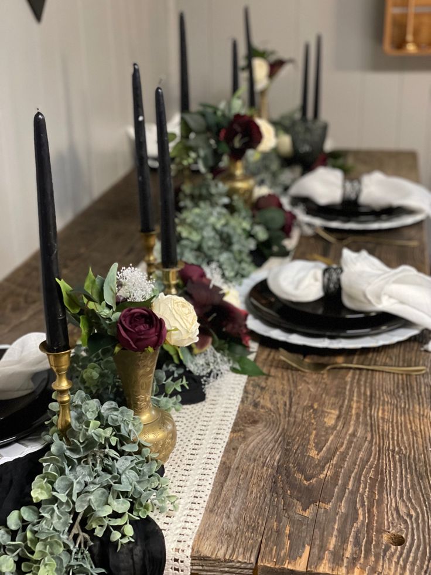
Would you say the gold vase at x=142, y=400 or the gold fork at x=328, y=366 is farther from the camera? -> gold fork
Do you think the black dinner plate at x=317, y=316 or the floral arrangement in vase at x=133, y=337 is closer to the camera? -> floral arrangement in vase
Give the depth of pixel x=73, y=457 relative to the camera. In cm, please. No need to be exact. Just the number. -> 120
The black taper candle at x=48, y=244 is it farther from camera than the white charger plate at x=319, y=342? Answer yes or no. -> No
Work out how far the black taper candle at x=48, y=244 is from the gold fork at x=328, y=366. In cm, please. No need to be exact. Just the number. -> 53
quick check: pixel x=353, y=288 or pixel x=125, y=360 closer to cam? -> pixel x=125, y=360
